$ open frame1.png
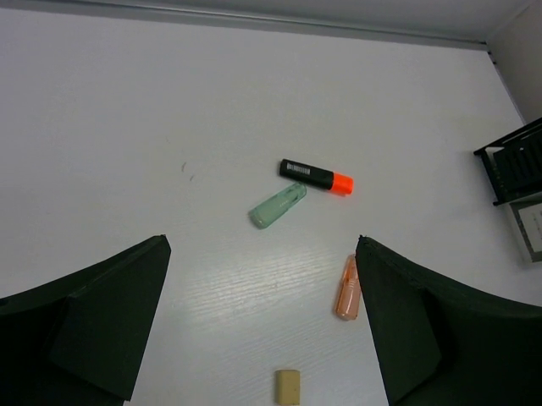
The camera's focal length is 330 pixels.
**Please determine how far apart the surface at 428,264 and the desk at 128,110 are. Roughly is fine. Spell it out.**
forty-six centimetres

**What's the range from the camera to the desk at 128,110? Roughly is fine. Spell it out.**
thirty-nine centimetres

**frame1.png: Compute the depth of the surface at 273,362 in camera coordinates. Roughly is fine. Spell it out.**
thirty-six centimetres

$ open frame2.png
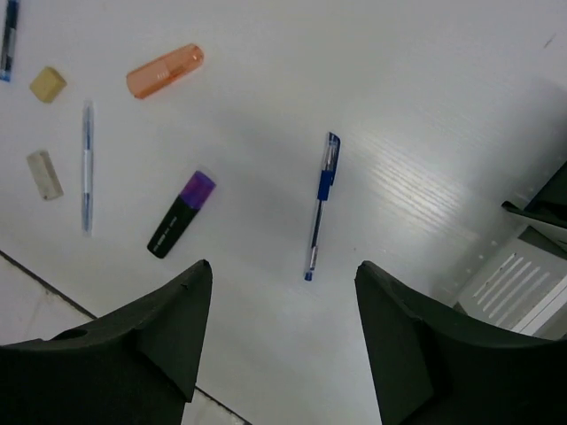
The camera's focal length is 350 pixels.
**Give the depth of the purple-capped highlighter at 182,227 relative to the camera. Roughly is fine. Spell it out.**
thirty-seven centimetres

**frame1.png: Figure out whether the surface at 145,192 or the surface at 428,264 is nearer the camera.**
the surface at 145,192

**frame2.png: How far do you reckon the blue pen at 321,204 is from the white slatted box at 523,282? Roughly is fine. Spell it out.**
eighteen centimetres

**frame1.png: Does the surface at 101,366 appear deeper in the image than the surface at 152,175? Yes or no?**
no

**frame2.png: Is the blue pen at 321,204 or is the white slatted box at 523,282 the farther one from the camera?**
the blue pen

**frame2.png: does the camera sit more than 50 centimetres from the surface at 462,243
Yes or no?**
no

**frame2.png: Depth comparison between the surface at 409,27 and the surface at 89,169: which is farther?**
the surface at 89,169

